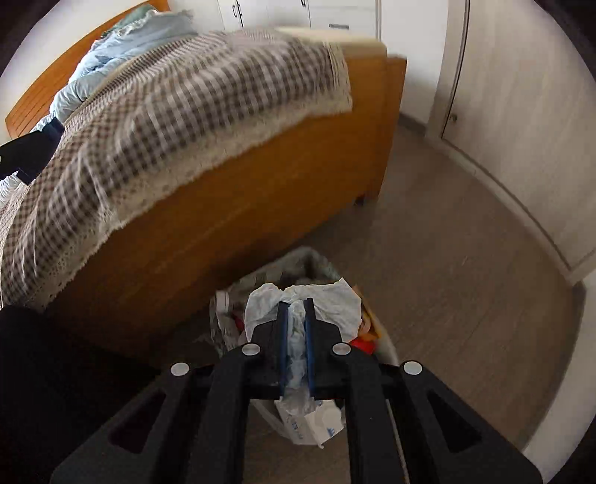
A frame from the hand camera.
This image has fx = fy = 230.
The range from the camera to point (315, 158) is 0.36 m.
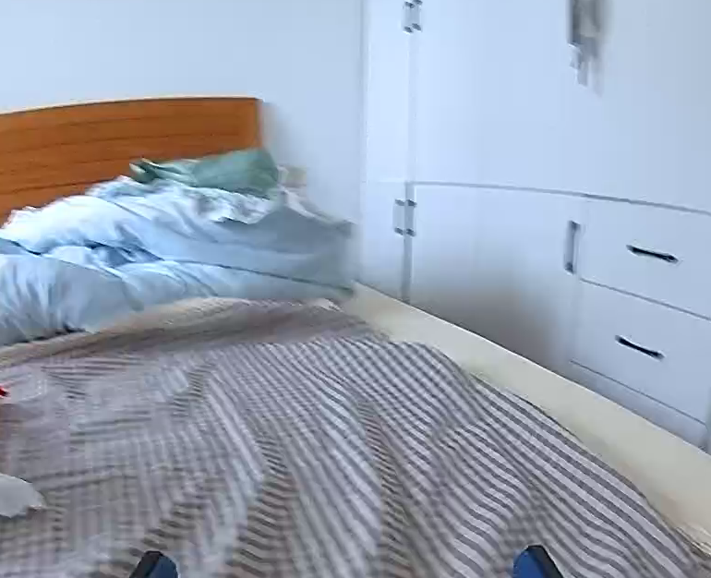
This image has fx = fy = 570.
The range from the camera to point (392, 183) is 2.12 m.
